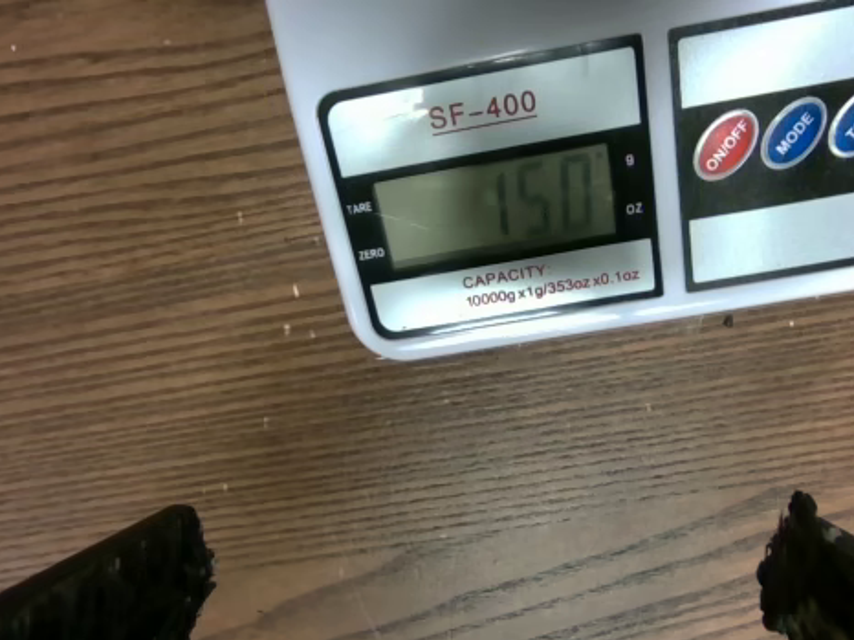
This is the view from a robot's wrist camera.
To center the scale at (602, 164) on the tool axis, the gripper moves 2.2 centimeters right and 4.8 centimeters up.
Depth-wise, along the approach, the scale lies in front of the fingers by 6.0 centimeters.
